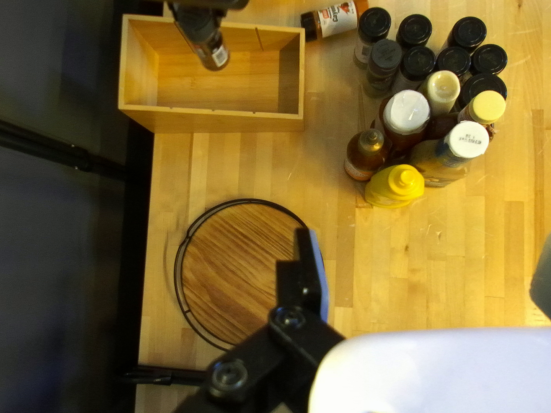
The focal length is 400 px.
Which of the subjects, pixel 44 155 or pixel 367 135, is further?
pixel 44 155

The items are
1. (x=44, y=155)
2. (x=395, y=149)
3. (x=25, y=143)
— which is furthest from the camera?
(x=44, y=155)

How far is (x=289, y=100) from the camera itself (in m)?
0.683

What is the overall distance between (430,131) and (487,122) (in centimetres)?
9.5

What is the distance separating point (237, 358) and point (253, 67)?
65.9 centimetres

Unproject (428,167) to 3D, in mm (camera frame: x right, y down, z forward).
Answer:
(200, -51, 535)

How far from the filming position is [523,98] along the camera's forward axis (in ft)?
2.131

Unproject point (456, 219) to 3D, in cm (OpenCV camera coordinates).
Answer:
(28.4, 2.1, 64.2)

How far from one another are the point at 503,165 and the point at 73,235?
2.454 ft

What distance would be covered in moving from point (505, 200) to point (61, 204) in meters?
0.741

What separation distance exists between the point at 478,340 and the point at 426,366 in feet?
0.045

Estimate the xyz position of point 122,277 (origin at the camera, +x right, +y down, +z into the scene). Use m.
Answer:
(-0.344, 0.161, 0.888)

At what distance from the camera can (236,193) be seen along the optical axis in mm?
687

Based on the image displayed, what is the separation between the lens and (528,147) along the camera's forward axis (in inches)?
25.23

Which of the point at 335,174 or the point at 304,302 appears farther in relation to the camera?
the point at 335,174

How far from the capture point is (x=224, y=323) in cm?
64.1

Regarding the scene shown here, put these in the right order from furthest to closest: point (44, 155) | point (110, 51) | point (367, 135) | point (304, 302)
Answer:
point (110, 51), point (44, 155), point (367, 135), point (304, 302)

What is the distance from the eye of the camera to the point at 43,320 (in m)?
0.655

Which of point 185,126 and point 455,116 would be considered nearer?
point 455,116

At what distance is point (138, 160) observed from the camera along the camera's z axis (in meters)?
0.952

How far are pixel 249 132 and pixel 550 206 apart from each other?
19.12 inches

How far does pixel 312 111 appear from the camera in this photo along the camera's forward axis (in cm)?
68.6

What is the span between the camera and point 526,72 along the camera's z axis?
0.653 metres
